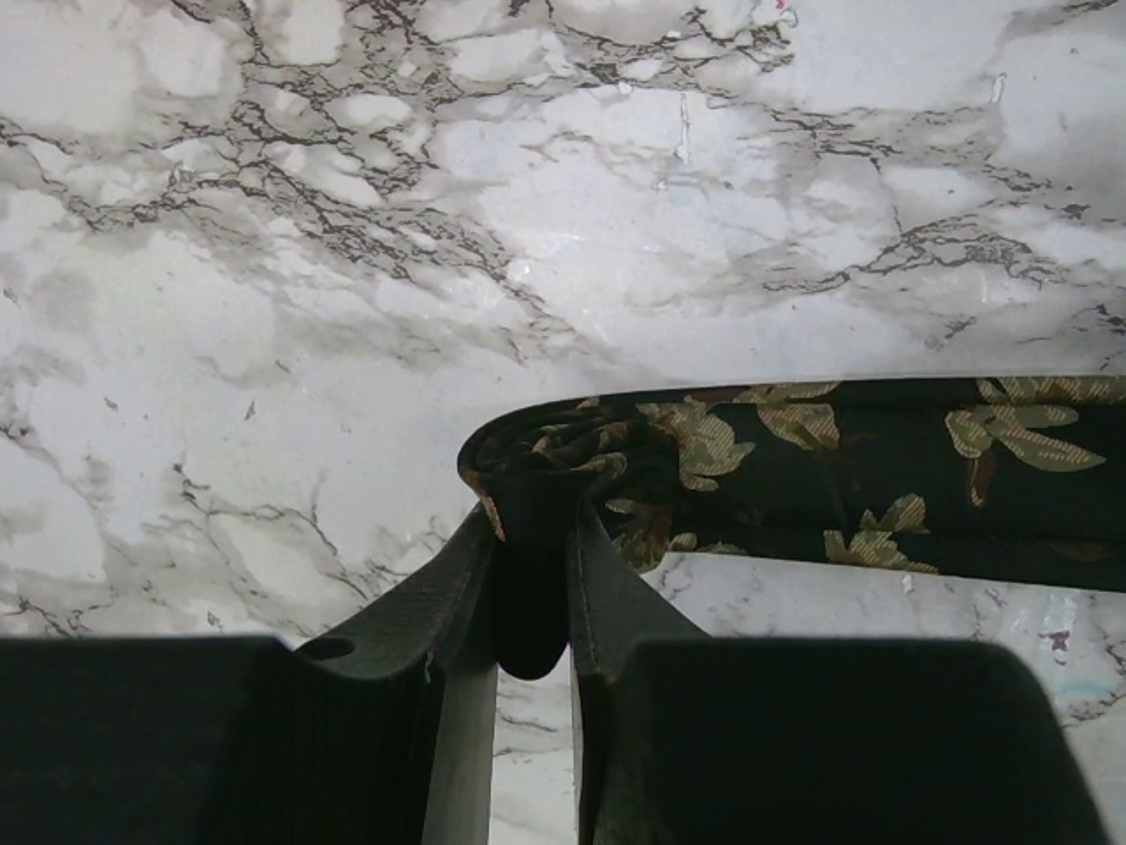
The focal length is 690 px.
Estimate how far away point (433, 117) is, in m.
0.196
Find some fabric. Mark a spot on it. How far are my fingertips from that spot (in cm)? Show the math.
Where the fingertips would meet: at (537, 518), depth ≈ 14.9 cm
Fabric: at (952, 476), depth ≈ 16.2 cm
Ahead = object depth - fingertip depth = 16.2 - 14.9 = 1.3 cm
Right of the fingertips ≈ 9.8 cm
Down from the fingertips ≈ -0.8 cm
Straight-line distance = √(ahead² + right² + down²) = √(1.3² + 9.8² + (-0.8)²) = 9.9 cm
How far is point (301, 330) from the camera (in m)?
0.214
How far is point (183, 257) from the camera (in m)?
0.221
